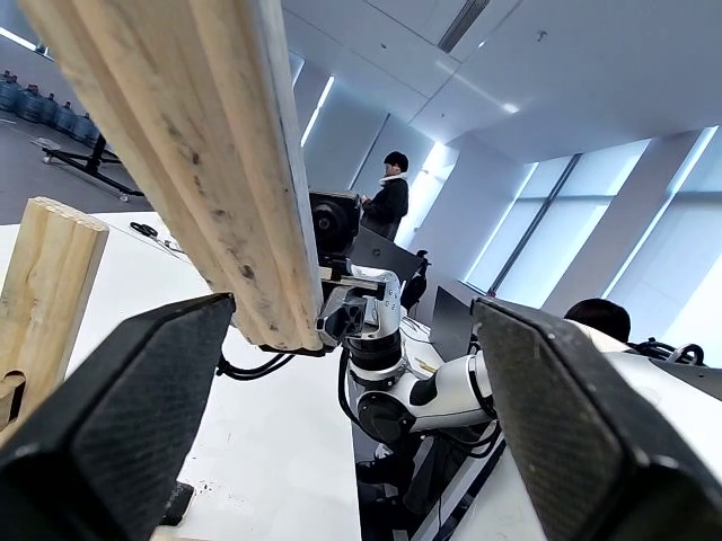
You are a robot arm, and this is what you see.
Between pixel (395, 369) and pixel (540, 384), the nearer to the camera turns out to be pixel (540, 384).
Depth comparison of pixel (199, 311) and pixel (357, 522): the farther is pixel (357, 522).
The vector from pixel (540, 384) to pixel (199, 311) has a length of 75 mm.
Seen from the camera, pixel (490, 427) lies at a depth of 393 mm.
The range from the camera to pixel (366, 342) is 370 mm.
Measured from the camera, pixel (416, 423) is 398 mm away.
